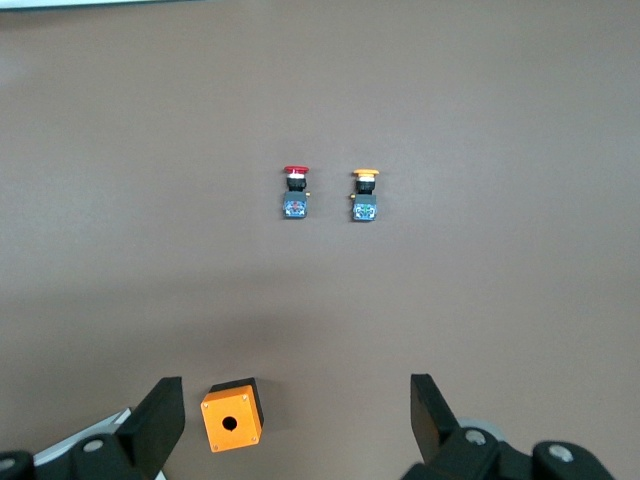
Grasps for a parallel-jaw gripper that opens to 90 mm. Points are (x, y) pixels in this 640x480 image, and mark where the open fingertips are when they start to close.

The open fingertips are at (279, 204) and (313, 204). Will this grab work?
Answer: Yes

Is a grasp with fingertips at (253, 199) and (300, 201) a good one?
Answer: No

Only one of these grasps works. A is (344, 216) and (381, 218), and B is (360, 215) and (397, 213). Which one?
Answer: A

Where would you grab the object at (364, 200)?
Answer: [[347, 194], [380, 196]]

